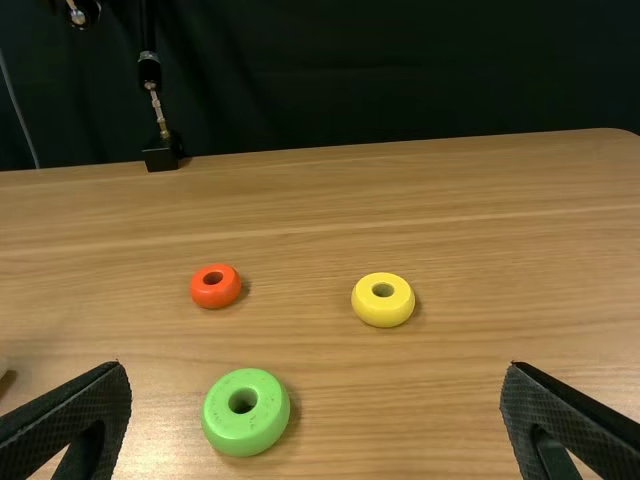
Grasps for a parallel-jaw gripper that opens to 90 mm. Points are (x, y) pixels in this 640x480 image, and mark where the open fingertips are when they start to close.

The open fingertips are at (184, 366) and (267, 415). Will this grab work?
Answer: No

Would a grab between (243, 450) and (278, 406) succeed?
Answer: No

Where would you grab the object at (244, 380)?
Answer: [[187, 442], [304, 394]]

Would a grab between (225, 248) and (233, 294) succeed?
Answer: No

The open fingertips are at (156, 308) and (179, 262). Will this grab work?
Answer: No

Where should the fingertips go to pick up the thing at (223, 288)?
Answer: [[180, 303], [253, 281]]

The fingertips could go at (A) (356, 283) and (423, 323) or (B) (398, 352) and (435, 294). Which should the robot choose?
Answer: A

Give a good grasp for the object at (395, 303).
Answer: [[339, 303], [428, 309]]

